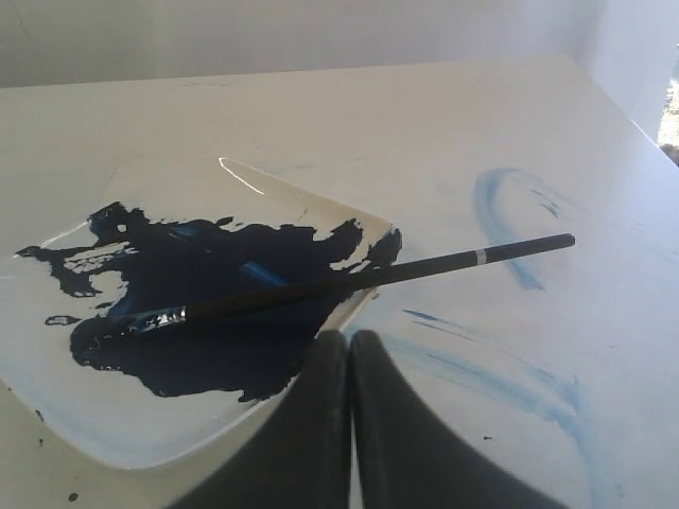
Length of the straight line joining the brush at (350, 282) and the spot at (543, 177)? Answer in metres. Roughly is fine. Going straight from the brush at (350, 282) to the spot at (543, 177) covers 0.22m.
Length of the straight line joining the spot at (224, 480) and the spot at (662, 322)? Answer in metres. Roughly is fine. Going straight from the spot at (224, 480) to the spot at (662, 322) covers 0.33m.
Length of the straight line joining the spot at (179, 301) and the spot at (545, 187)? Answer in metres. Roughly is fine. Going straight from the spot at (179, 301) to the spot at (545, 187) covers 0.31m.
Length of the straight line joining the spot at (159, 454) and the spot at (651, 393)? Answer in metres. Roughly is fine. Going straight from the spot at (159, 454) to the spot at (651, 393) covers 0.26m.
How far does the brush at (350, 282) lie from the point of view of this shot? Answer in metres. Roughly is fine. The camera's distance to the brush at (350, 282) comes out to 0.35m.
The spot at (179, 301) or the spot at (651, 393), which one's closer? Out of the spot at (651, 393) and the spot at (179, 301), closest to the camera is the spot at (651, 393).
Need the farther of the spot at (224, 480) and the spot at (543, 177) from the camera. Between the spot at (224, 480) and the spot at (543, 177), the one lying at greater depth is the spot at (543, 177).
